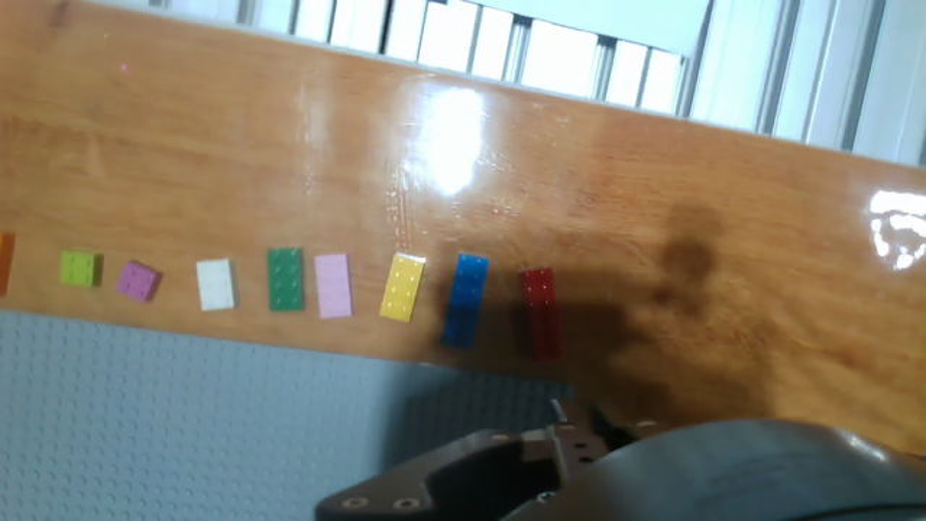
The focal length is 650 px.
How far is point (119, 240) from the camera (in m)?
0.276
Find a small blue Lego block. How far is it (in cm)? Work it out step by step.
Location: (457, 335)
Endpoints: (455, 347), (474, 256)
Size in the image = √((474 - 455)² + (347 - 256)²) = 93 px
Physical size ≈ 4.0 cm
Distance = focal length × physical size / size in the image = 650 × 4.0 / 93 = 28.0 cm
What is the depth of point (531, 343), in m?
0.287
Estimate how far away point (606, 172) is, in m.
0.291
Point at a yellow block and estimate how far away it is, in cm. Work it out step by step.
Location: (407, 268)
Endpoints: (394, 319), (409, 257)
Size in the image = √((409 - 394)² + (319 - 257)²) = 64 px
Physical size ≈ 2.8 cm
Distance = focal length × physical size / size in the image = 650 × 2.8 / 64 = 28.4 cm
